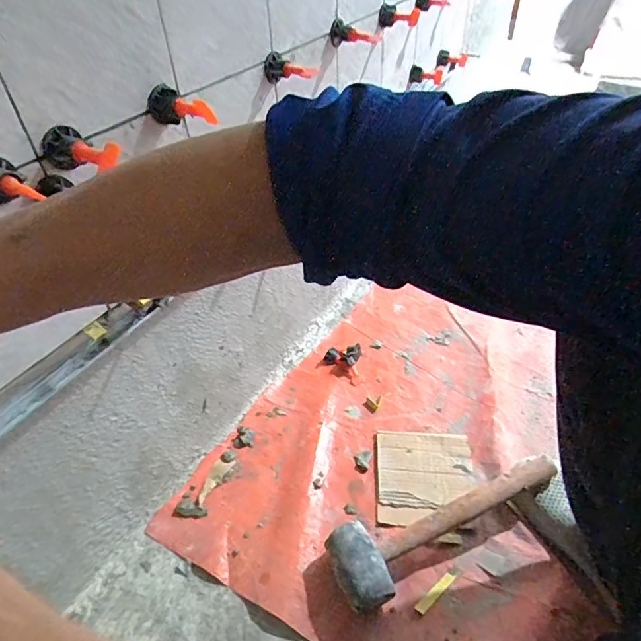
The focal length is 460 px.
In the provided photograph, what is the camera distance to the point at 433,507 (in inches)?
26.36

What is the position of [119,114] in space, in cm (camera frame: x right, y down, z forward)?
(-17.2, -17.6, 39.4)

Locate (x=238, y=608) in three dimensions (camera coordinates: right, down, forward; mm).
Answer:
(-105, 367, 592)

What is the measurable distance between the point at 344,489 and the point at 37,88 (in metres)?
0.605

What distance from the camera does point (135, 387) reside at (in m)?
0.550

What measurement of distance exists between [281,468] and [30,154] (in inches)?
21.44

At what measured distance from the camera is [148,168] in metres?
0.226

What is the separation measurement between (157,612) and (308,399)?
0.376 metres

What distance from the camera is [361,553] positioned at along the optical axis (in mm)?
578

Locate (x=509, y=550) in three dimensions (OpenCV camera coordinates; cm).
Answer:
(25.6, 31.0, 62.2)

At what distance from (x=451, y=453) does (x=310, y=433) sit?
227 millimetres

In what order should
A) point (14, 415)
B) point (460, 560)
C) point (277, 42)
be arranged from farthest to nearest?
point (460, 560), point (277, 42), point (14, 415)

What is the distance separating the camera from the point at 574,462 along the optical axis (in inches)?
19.17

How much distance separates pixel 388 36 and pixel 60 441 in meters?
0.746

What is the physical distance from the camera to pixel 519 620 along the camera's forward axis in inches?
21.77

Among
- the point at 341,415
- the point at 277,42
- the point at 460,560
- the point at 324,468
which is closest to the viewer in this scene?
the point at 277,42

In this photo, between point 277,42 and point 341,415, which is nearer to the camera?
point 277,42

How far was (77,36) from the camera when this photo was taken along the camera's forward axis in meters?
0.342

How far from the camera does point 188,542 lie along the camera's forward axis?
647mm

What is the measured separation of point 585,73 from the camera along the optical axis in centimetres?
233.6

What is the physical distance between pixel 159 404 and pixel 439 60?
0.913 meters

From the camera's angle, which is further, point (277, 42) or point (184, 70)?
point (277, 42)

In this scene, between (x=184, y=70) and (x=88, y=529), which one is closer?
(x=184, y=70)
